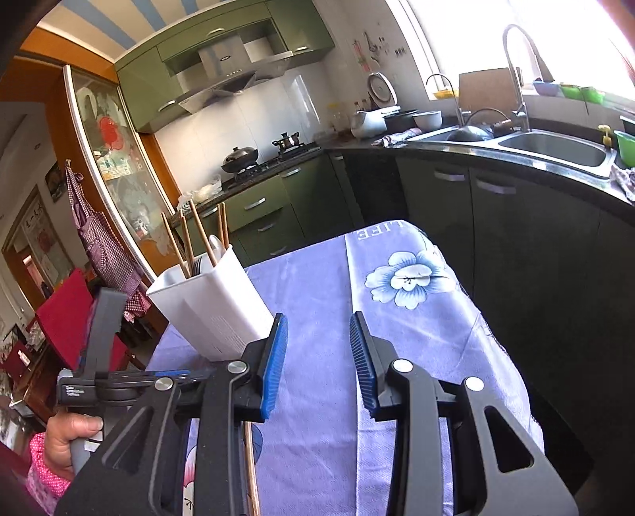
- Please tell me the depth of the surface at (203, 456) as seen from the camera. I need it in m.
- The surface at (203, 456) sits 0.040 m from the camera.
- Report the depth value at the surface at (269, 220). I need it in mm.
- The surface at (269, 220) is at a depth of 1753 mm.
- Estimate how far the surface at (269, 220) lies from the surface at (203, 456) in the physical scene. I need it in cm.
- From the surface at (203, 456) to the surface at (269, 220) it is 177.6 cm.
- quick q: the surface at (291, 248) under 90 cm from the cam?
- no
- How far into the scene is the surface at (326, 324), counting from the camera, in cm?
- From the lens, the surface at (326, 324) is about 34.2 cm away.
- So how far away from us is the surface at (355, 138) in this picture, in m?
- The estimated depth of the surface at (355, 138) from the camera is 1.511 m.
